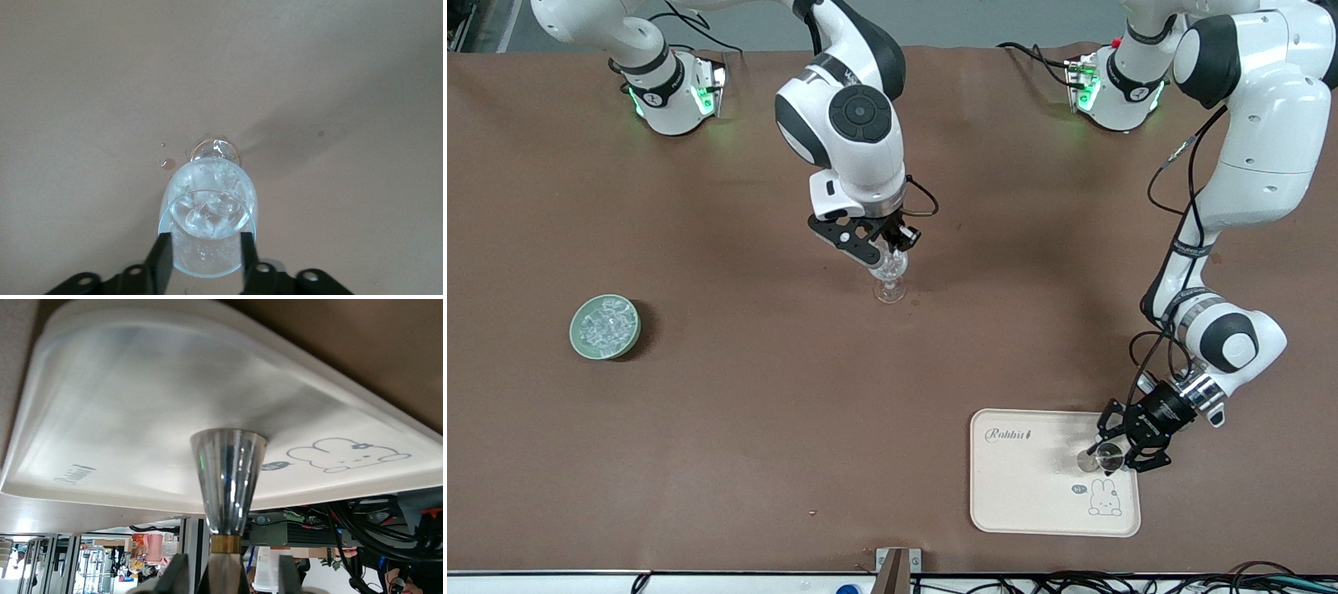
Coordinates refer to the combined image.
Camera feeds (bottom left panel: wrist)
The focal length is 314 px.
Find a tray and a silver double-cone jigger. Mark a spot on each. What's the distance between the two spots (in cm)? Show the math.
Tray: at (136, 413), depth: about 12.9 cm
Silver double-cone jigger: at (228, 478), depth: about 15.0 cm
Gap across the image: about 4.6 cm
Depth gap = 15.0 - 12.9 = 2.1 cm
Straight-line distance = sqrt(gap across the image^2 + depth gap^2) = sqrt(4.6^2 + 2.1^2) = 5.1 cm
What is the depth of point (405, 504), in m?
0.323
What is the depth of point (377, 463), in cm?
20.1
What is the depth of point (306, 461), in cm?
19.7
